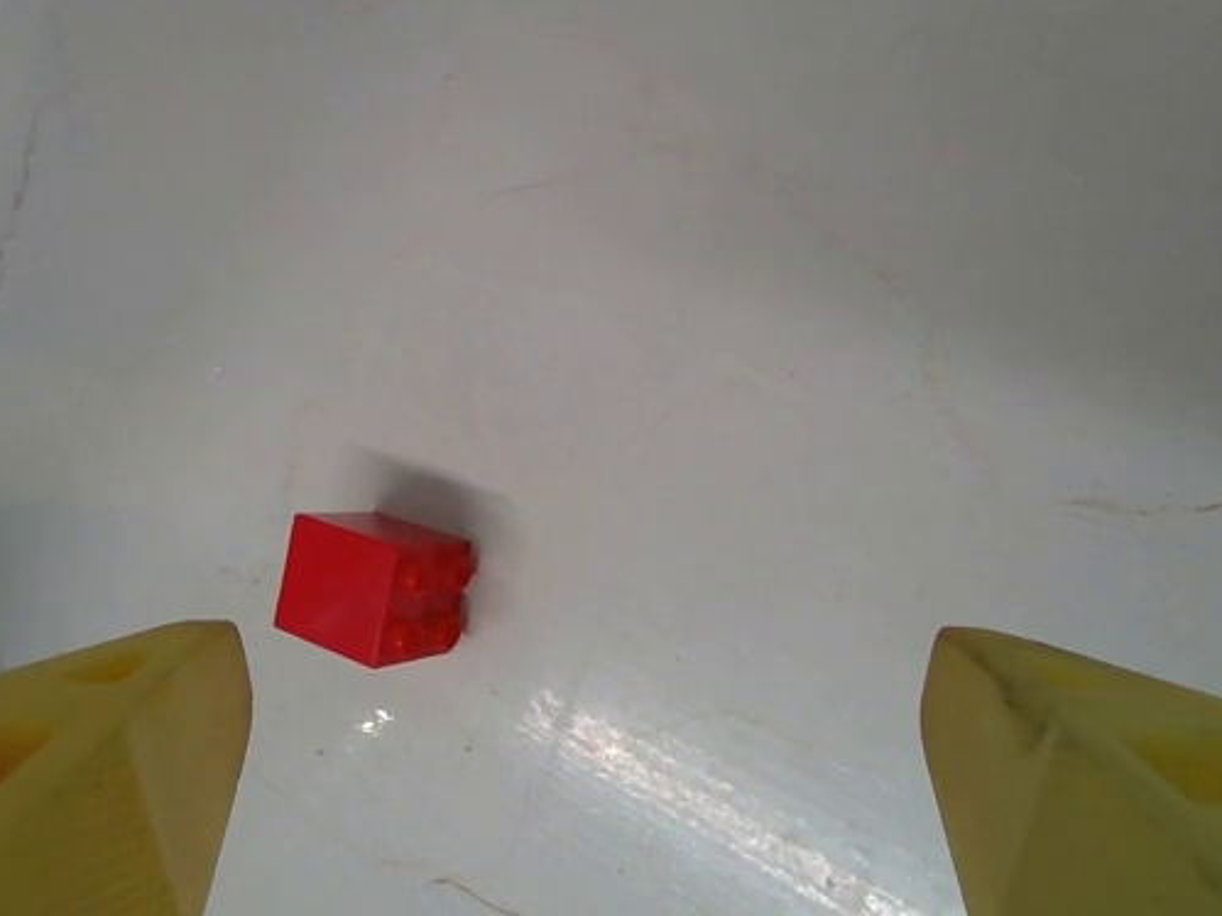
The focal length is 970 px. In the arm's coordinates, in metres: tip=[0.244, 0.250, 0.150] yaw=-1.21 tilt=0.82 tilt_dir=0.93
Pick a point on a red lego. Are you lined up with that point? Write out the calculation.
Red lego: pixel (373, 584)
Spot straight below the gripper: (896, 590)
Gap right in the image ≈ -0.123 m
Gap up in the image ≈ -0.002 m
Image right, in the arm's axes = (cos(yaw), sin(yaw)) = (cos(-1.21), sin(-1.21)) = (0.353, -0.936)
Image up, in the arm's axes = (-sin(yaw), cos(yaw)) = (0.936, 0.353)
Move = gap right × image right + gap up × image up = -0.123 × (0.353, -0.936) + (-0.002) × (0.936, 0.353) = (-0.045, 0.114) m
Target = tip + move = (0.244, 0.250) + (-0.045, 0.114) = (0.199, 0.364) m
Length of the move = √((-0.045)² + 0.114²) = 0.123 m
Lined up (within 0.02 m)? 0.123 ≥ 0.02, so no
